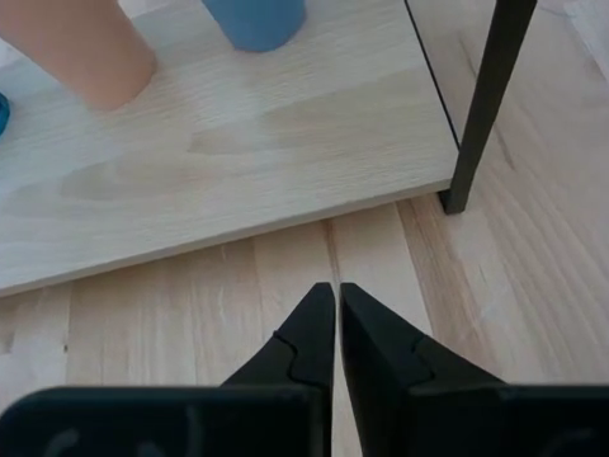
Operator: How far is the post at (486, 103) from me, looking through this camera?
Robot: 0.151 m
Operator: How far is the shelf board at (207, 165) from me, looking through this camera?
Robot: 0.251 m
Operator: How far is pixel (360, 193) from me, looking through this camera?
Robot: 0.220 m
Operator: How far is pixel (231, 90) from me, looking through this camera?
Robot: 0.267 m
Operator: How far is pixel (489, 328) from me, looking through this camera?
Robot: 0.224 m
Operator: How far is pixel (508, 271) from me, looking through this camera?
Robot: 0.232 m
